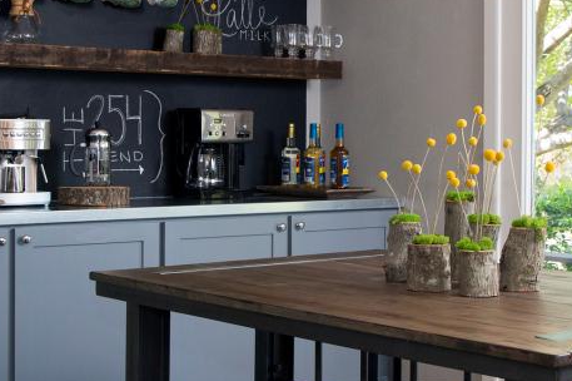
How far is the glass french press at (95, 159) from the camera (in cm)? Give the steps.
Opposite edges: (98, 125), (97, 185)
True span ≈ 23.6 cm
Span in pixels = sqrt((98 - 97)^2 + (185 - 125)^2) = 60 px
Focal length ≈ 1200 px
Distance = focal length * true span / span in pixels = 1200 * 23.6 / 60 = 472.0 cm
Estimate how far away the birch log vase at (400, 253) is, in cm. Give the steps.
Opposite edges: (406, 222), (391, 283)
True span ≈ 16.0 cm
Span in pixels = sqrt((406 - 391)^2 + (283 - 222)^2) = 63 px
Distance = focal length * true span / span in pixels = 1200 * 16.0 / 63 = 304.8 cm
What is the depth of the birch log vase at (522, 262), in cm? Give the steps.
Opposite edges: (525, 226), (520, 292)
True span ≈ 15.9 cm
Span in pixels = sqrt((525 - 520)^2 + (292 - 226)^2) = 66 px
Distance = focal length * true span / span in pixels = 1200 * 15.9 / 66 = 289.1 cm
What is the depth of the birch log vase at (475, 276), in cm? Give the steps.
Opposite edges: (476, 250), (476, 298)
True span ≈ 11.1 cm
Span in pixels = 298 - 250 = 48 px
Distance = focal length * true span / span in pixels = 1200 * 11.1 / 48 = 277.5 cm
